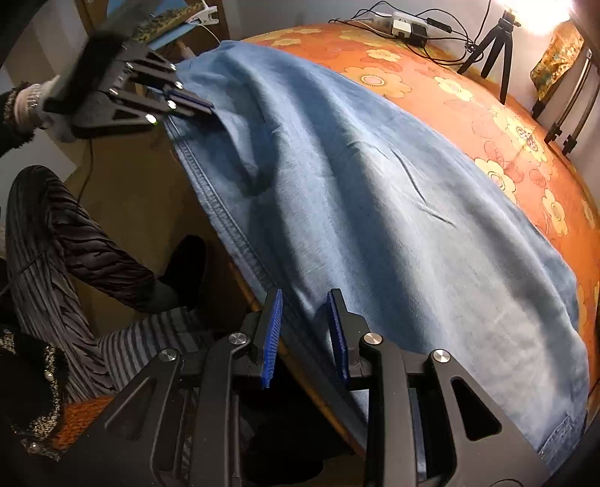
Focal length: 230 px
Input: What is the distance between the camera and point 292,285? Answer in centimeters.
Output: I'd say 12.1 centimeters.
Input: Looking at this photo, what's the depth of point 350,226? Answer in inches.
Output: Somewhere near 5.4 inches.
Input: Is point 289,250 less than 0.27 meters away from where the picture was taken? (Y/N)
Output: Y
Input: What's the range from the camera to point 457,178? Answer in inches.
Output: 6.3 inches or so.
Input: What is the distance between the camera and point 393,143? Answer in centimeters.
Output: It's about 17.8 centimeters away.
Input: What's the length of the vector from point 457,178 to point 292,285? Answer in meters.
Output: About 0.160 meters apart.
